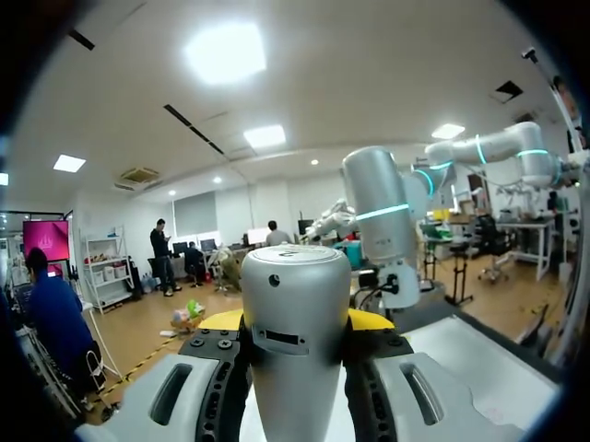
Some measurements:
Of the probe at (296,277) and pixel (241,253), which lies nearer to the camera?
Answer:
Should be the probe at (296,277).
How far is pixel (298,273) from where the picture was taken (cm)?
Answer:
7.1 cm or so.
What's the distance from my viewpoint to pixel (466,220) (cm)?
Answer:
286.5 cm, roughly.
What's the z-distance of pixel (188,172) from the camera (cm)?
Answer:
That's 364.3 cm.
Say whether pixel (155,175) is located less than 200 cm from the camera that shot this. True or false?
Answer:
False
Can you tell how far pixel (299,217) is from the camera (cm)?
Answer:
Roughly 483.6 cm.
